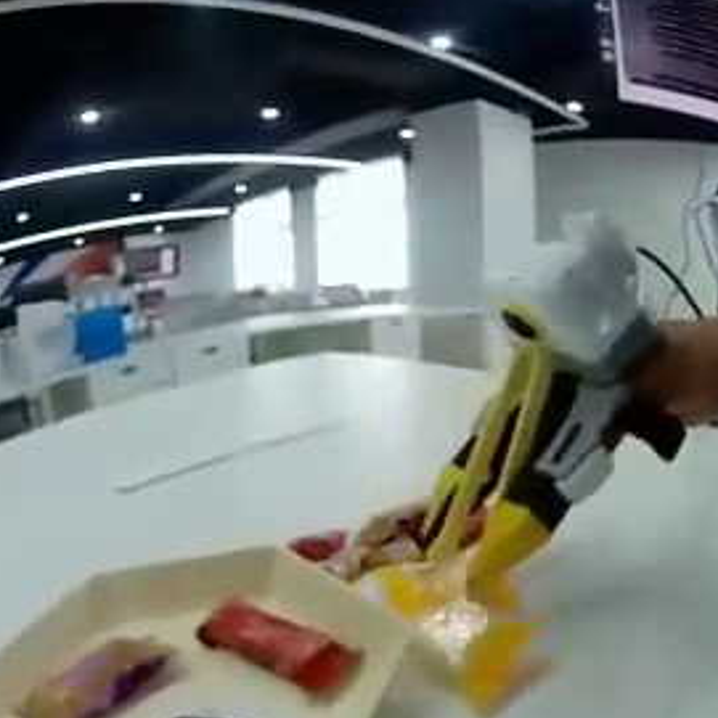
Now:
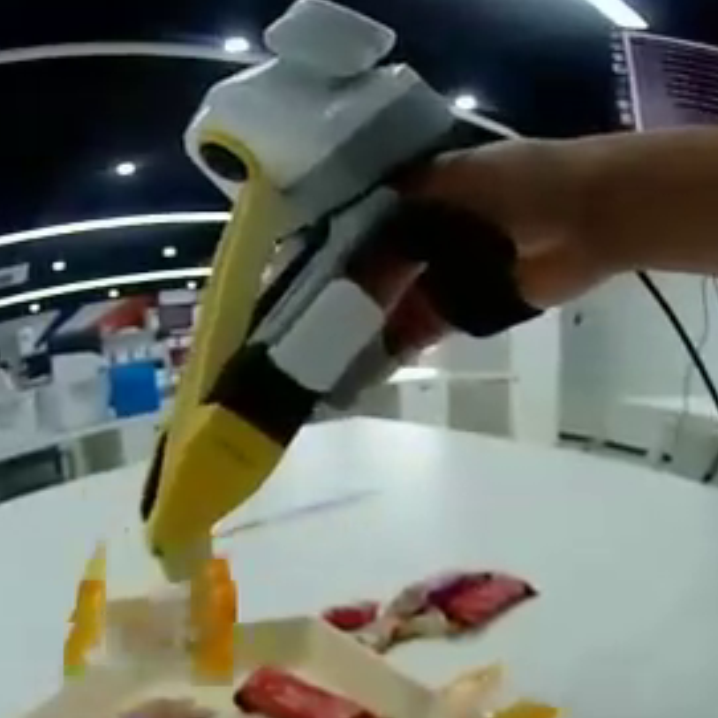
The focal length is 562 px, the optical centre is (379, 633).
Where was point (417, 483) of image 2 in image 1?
[387, 415]
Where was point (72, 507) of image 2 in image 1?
[37, 456]
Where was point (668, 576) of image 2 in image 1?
[648, 506]
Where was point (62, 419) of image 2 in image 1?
[28, 369]
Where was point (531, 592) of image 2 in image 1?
hidden
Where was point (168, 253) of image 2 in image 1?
[134, 198]
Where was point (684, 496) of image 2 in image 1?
hidden
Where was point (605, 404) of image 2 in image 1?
hidden
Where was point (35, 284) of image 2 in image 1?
[0, 237]
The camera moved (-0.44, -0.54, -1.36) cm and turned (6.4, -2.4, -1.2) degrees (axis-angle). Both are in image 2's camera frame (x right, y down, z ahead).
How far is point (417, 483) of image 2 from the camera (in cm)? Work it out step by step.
Same point in image 1: (387, 415)
Lens distortion: too large to triangulate
Depth by eye ≈ 75.4 cm
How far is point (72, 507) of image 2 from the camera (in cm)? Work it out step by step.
Same point in image 1: (37, 456)
Lens distortion: too large to triangulate
Depth by eye ≈ 79.0 cm
